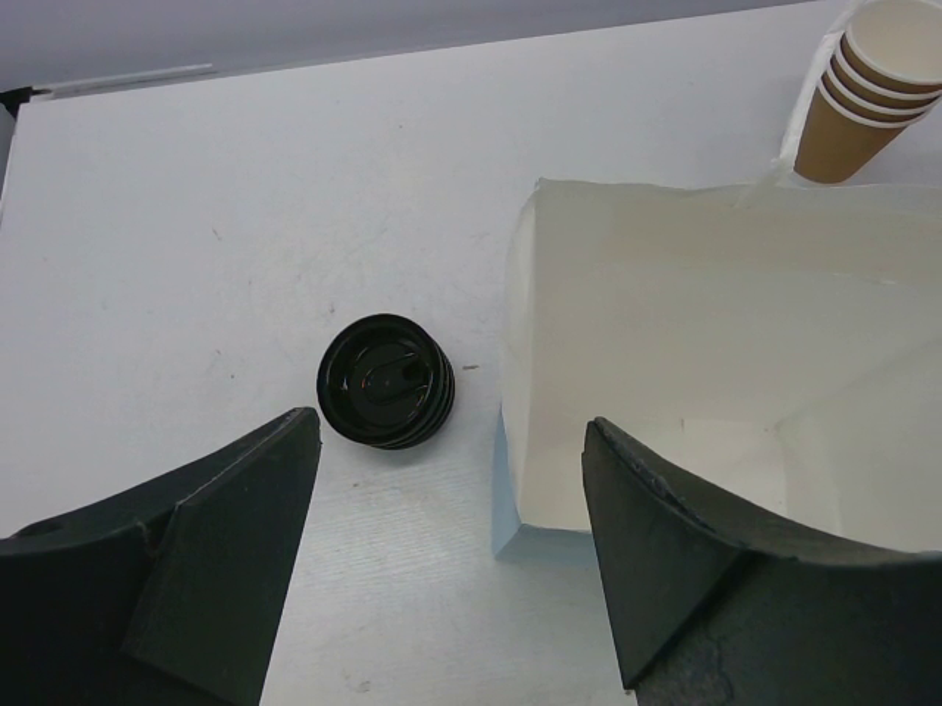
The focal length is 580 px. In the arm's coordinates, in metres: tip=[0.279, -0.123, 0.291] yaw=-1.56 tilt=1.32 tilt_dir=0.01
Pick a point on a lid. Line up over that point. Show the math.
Lid: at (384, 375)
Where the gripper would land: (463, 551)
Error right in the picture ~ -0.056 m
Error up in the picture ~ 0.111 m
Picture right, in the arm's axes = (cos(yaw), sin(yaw)) = (cos(-1.56), sin(-1.56)) = (0.011, -1.000)
Picture up, in the arm's axes = (-sin(yaw), cos(yaw)) = (1.000, 0.011)
Move = error right * picture right + error up * picture up = -0.056 * (0.011, -1.000) + 0.111 * (1.000, 0.011) = (0.110, 0.057) m
Goal = tip + move = (0.279, -0.123) + (0.110, 0.057) = (0.389, -0.066) m
Length of the move = sqrt(0.110**2 + 0.057**2) = 0.124 m
Already lined up (within 0.02 m)? 0.124 >= 0.02, so no
